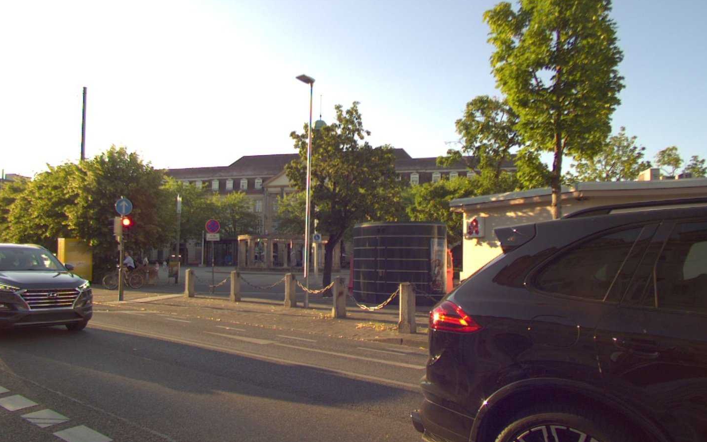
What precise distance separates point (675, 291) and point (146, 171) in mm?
27600

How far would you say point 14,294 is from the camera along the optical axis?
25.9 feet

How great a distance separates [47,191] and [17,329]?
22964 millimetres

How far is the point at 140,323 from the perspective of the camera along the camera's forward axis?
10917mm

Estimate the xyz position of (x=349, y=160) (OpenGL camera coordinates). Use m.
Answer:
(-0.21, 2.33, -19.97)

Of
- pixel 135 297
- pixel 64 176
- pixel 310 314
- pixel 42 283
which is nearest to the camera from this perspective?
pixel 42 283

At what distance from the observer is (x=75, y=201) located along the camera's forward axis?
2625 centimetres

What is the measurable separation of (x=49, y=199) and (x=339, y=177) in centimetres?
1814

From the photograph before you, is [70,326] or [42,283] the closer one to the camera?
[42,283]

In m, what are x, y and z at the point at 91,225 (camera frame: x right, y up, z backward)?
(-13.33, -0.24, -24.08)

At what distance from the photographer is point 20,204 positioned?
3220 cm

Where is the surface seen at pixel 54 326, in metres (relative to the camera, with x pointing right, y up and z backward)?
(-5.92, -2.02, -9.24)

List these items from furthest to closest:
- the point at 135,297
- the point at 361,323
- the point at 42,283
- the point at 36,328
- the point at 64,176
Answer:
the point at 64,176, the point at 135,297, the point at 361,323, the point at 36,328, the point at 42,283

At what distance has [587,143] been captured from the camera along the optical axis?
31.6ft

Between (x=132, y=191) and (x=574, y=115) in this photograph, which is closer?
(x=574, y=115)

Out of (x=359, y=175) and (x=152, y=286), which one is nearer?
(x=359, y=175)

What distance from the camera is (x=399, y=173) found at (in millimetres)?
21047

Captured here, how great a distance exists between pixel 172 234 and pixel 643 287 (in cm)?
2764

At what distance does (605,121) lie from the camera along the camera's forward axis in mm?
9134

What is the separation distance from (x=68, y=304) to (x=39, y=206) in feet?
83.9

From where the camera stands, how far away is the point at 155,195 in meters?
26.5

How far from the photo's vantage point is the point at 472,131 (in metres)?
27.7

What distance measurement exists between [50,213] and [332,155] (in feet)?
59.1
